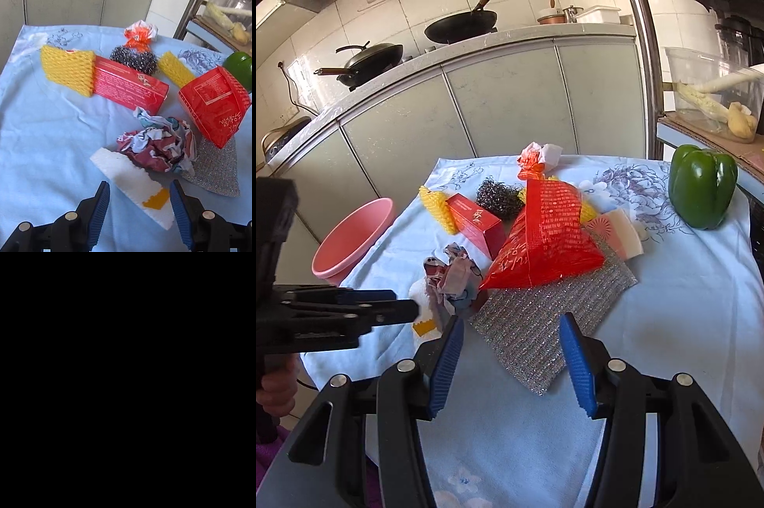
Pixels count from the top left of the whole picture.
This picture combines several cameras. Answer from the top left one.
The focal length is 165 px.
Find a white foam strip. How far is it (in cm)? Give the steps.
Position in the image: (126, 178)
Edges: (126, 196), (147, 172)
Apparent size = sqrt((147 - 126)^2 + (196 - 172)^2) = 32 px
Real size: about 2.8 cm
Depth = focal length * real size / apparent size = 165 * 2.8 / 32 = 14.4 cm
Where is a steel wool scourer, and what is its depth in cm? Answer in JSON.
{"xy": [134, 59], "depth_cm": 18.8}
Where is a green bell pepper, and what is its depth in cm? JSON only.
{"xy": [245, 70], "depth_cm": 25.2}
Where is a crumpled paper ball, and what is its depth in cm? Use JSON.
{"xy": [161, 146], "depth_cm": 13.5}
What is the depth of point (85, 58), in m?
0.150
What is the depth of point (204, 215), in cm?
7.5
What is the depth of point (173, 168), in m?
0.146
